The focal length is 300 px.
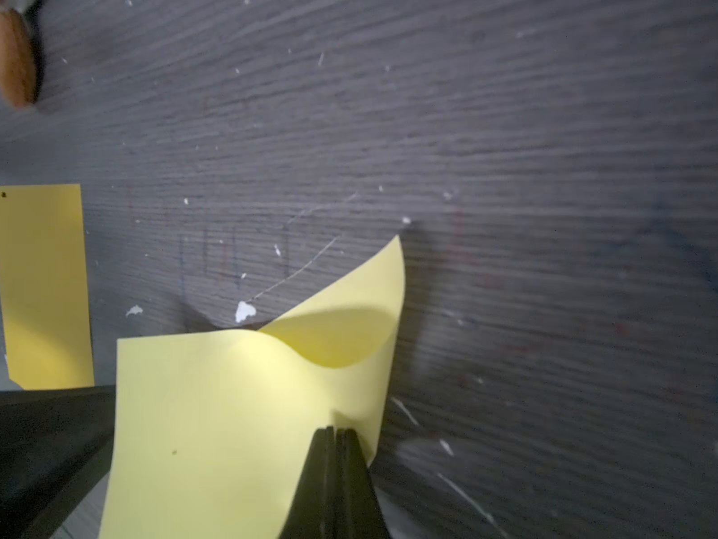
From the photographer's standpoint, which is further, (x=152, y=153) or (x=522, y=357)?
(x=152, y=153)

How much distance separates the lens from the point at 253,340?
104 mm

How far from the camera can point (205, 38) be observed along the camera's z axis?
4.19 inches

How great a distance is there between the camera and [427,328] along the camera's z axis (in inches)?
3.25

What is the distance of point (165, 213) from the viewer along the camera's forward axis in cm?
12.5

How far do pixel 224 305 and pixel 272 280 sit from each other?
2.7cm

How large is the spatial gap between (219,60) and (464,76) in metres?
0.085

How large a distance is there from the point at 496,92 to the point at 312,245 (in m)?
0.061

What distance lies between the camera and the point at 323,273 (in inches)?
3.73

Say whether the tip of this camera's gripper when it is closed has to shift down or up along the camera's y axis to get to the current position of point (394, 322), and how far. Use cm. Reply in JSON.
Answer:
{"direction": "up", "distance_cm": 3.8}

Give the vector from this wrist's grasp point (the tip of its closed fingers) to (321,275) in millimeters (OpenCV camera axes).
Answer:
(-7, -50, 1)

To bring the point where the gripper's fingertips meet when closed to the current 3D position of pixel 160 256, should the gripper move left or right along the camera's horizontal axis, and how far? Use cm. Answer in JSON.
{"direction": "left", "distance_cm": 8.4}

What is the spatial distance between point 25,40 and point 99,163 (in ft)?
0.264

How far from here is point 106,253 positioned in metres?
0.148

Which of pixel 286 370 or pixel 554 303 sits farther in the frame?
pixel 286 370

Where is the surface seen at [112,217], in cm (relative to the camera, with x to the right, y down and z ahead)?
(-12.3, -2.4, 14.2)

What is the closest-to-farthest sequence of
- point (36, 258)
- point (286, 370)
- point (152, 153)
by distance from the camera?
point (286, 370) < point (152, 153) < point (36, 258)

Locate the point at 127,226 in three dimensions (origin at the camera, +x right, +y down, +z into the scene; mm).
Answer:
(-112, -19, 138)

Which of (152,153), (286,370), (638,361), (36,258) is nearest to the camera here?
(638,361)

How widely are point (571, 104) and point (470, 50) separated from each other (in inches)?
0.98

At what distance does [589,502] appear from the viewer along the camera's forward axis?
7.1cm

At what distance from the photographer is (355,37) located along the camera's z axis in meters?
0.084

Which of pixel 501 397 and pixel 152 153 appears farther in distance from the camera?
pixel 152 153

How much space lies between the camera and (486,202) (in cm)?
7.4

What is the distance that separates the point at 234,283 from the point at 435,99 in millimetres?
88

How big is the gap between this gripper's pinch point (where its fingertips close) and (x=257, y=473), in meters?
0.039

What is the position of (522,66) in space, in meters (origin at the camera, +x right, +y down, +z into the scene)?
(0.036, -0.042, 0.069)
